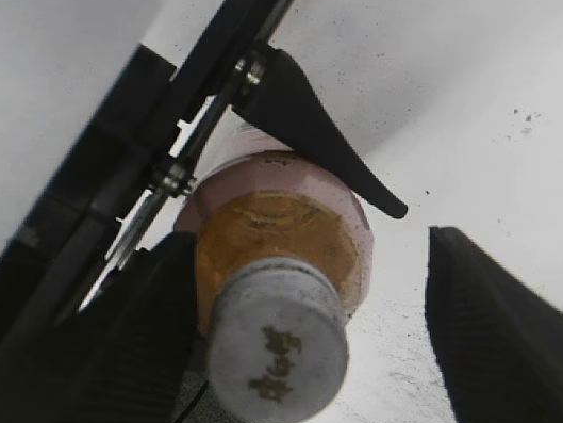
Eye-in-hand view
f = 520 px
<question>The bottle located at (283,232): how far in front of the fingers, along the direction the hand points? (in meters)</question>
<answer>0.013 meters</answer>
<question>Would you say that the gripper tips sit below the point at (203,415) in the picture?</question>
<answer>no</answer>
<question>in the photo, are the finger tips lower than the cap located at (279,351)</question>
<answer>no</answer>
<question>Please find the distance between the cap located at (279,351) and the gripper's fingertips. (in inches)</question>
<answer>1.1 inches</answer>
